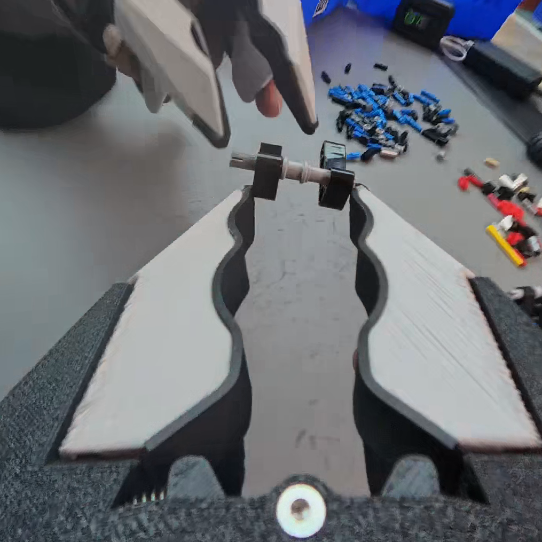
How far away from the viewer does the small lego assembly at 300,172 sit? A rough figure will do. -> Close to 133 millimeters.
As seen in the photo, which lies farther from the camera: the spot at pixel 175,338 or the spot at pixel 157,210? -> I think the spot at pixel 157,210.
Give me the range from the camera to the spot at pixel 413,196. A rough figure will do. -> Close to 341 millimeters.
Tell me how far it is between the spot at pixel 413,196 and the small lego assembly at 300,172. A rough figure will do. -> I get 237 millimeters.
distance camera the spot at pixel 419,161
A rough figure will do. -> It's 378 millimeters away.
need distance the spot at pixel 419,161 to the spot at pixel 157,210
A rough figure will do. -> It comes to 244 millimeters.
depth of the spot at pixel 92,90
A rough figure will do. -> The camera is 298 millimeters from the spot at pixel 92,90.
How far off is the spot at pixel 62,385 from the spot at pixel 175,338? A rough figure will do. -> Approximately 19 millimeters.
